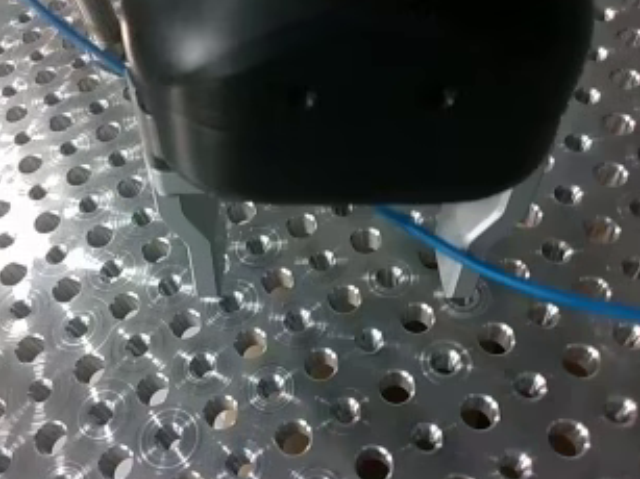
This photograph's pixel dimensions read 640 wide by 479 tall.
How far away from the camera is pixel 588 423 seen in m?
0.151

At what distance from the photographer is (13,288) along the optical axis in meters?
0.190

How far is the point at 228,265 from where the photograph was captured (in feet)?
0.608

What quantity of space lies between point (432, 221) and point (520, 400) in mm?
56

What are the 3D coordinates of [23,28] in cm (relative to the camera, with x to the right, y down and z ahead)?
(-12.3, -8.8, 26.1)

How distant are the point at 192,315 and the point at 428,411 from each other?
0.229 ft

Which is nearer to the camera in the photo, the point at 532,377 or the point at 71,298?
the point at 532,377

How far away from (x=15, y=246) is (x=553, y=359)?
0.531 feet

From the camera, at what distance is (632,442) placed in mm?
147

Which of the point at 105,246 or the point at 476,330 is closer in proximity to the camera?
the point at 476,330

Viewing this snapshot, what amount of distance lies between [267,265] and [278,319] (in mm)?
18

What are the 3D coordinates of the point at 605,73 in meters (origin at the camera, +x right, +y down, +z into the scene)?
(0.091, -0.053, 0.210)

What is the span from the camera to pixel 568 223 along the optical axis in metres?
0.181

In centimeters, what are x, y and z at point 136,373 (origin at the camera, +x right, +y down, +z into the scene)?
(-5.0, 3.7, 16.9)

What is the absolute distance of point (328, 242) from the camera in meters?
0.186

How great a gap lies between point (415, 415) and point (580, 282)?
57 mm

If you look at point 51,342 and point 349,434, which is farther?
point 51,342

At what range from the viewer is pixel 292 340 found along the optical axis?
0.170 meters

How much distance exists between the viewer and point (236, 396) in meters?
0.163

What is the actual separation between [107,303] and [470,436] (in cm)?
10.6

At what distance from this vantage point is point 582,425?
151 millimetres
